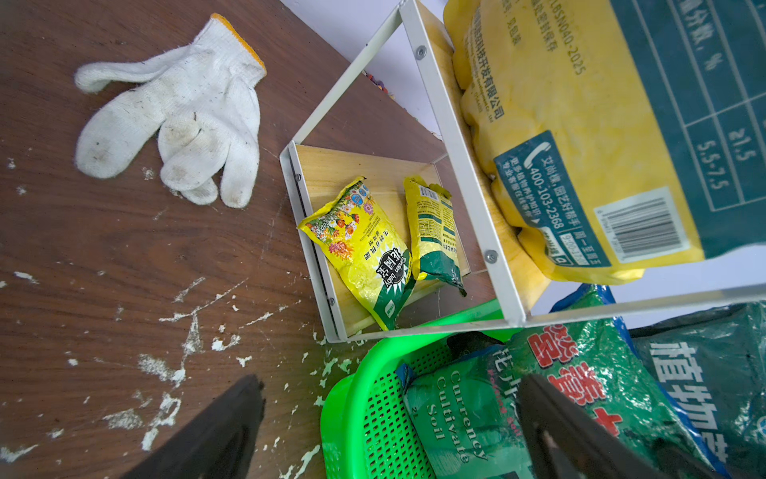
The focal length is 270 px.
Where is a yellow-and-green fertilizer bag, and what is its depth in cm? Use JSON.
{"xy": [357, 238], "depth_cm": 27.7}
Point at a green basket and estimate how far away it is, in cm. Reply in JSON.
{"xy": [371, 443], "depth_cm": 27.5}
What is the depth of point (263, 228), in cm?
27.2
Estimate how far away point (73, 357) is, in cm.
16.5
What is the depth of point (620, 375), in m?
0.20
